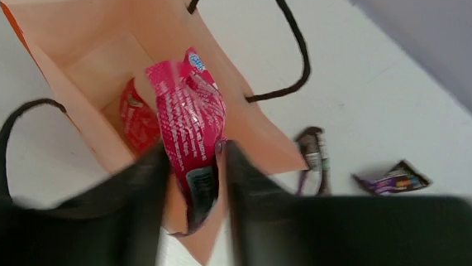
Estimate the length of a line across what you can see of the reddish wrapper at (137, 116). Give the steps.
Actual size ≈ 4.1 cm
Edge pixels: (123, 125), (150, 108)
Apparent size = √((150 − 123)² + (125 − 108)²) = 32 px
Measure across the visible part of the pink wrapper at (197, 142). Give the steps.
Actual size ≈ 5.9 cm
Edge pixels: (179, 62), (212, 208)
Apparent size = √((212 − 179)² + (208 − 62)²) = 150 px
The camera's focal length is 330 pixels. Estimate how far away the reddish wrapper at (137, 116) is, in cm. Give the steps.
Distance from the camera = focal length × actual size ÷ apparent size = 330 × 4.1 ÷ 32 = 42.3 cm
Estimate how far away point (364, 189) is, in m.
0.570
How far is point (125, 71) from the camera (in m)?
0.453
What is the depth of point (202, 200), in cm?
12.7
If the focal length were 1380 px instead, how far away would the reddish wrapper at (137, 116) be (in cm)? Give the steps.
Distance from the camera = focal length × actual size ÷ apparent size = 1380 × 4.1 ÷ 32 = 176.8 cm
